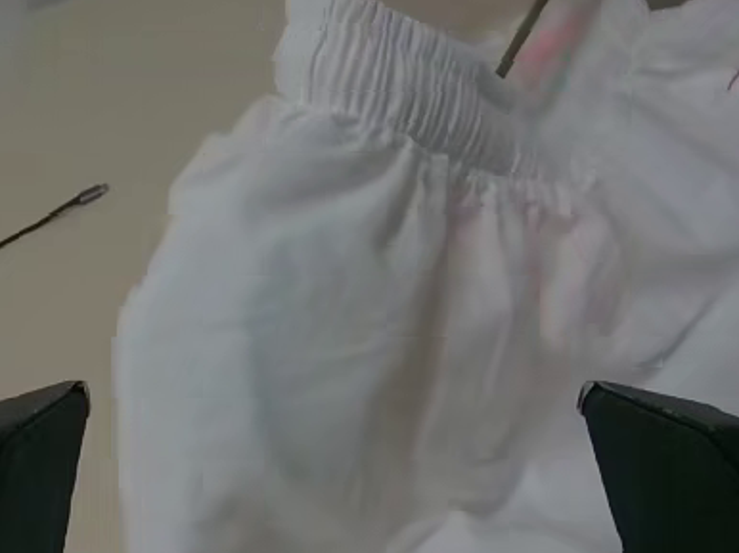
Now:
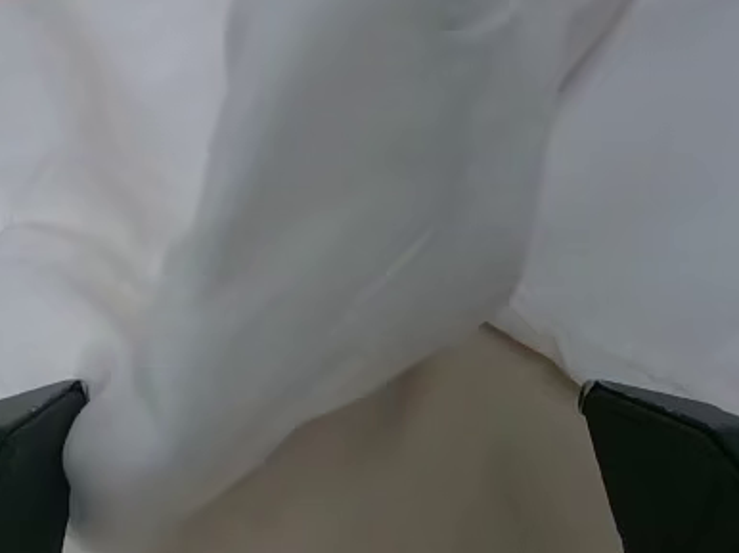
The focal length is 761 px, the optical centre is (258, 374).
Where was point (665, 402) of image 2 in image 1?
on the gripper
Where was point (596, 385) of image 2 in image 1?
on the gripper
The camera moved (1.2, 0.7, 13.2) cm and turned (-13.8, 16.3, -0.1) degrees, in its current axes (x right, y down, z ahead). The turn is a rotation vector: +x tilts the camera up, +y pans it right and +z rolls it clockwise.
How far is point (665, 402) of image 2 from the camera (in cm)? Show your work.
Match in image 1: it moves with the camera, so can't triangulate
Depth by eye ≈ 9.0 cm
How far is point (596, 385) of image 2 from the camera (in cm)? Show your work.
Match in image 1: it moves with the camera, so can't triangulate
Depth by eye ≈ 10.1 cm
